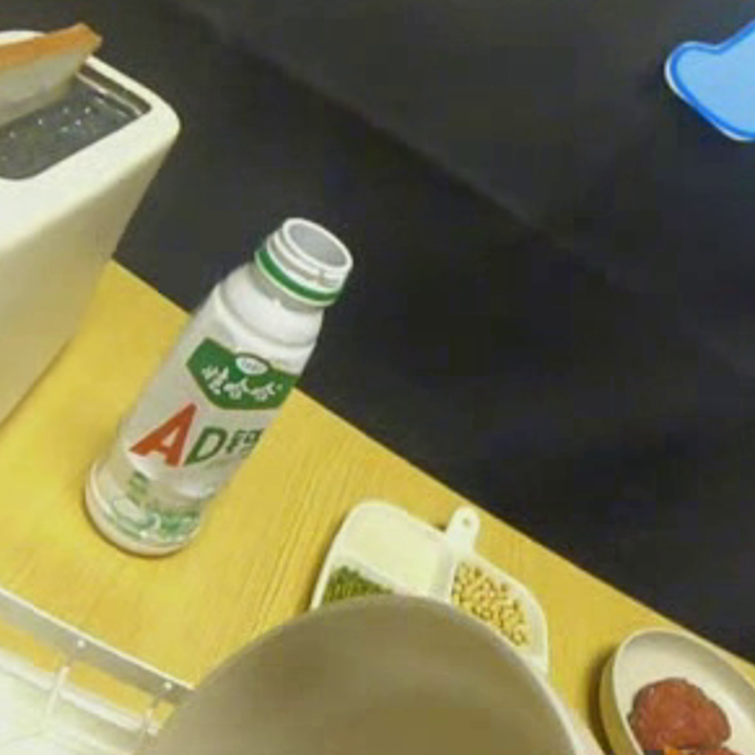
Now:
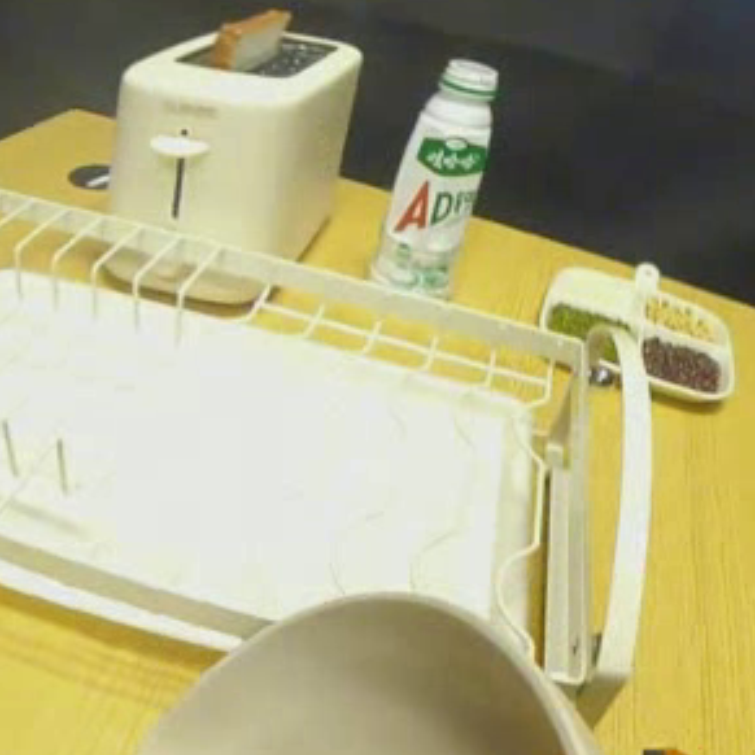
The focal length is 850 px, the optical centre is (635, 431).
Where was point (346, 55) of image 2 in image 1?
[153, 127]
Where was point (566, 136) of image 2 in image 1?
[429, 282]
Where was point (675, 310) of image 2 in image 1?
[489, 584]
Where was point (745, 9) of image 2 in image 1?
[698, 181]
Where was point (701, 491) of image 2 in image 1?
out of view
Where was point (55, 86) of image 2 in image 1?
out of view
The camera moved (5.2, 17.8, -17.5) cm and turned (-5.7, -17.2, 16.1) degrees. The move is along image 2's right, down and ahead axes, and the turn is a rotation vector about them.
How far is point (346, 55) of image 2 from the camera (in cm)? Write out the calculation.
Match in image 1: (153, 127)
Lens distortion: too large to triangulate
Depth by eye ≈ 54.4 cm
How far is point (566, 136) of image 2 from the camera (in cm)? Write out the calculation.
Match in image 1: (429, 282)
Lens distortion: too large to triangulate
Depth by eye ≈ 85.9 cm
